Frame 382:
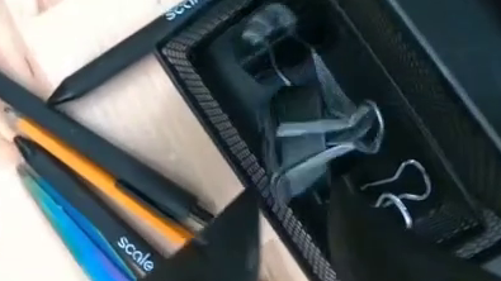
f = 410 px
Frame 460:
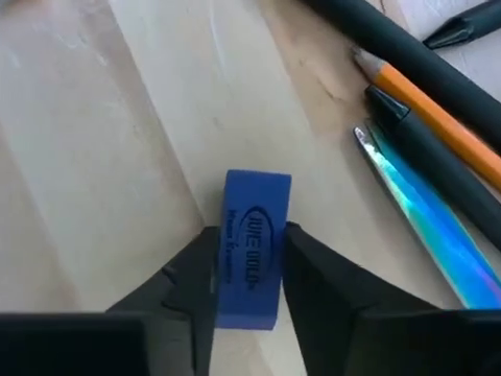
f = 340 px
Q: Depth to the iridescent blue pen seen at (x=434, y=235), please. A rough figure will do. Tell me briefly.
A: It's about 116 millimetres away.
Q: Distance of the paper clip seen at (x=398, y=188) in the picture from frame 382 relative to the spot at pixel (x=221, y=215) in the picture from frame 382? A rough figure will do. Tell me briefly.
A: Estimated: 97 millimetres.
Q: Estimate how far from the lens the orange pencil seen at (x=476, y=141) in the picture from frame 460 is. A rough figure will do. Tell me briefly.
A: I'd say 115 millimetres.
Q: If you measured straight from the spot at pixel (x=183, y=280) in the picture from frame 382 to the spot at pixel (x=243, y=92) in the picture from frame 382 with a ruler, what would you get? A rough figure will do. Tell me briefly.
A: Around 114 millimetres, point to point.
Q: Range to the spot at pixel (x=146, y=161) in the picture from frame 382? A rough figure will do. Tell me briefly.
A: It's about 182 millimetres away.
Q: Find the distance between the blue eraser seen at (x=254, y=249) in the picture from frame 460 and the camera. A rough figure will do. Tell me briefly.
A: Around 95 millimetres.
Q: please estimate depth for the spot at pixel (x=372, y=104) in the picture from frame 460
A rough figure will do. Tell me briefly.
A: 113 millimetres from the camera.
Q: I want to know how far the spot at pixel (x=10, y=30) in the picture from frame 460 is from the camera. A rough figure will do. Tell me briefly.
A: I'd say 99 millimetres.
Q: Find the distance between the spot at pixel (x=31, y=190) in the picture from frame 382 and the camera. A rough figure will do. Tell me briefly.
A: Maybe 192 millimetres.
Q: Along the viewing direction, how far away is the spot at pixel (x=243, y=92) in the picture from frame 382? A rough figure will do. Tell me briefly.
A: I'd estimate 167 millimetres.
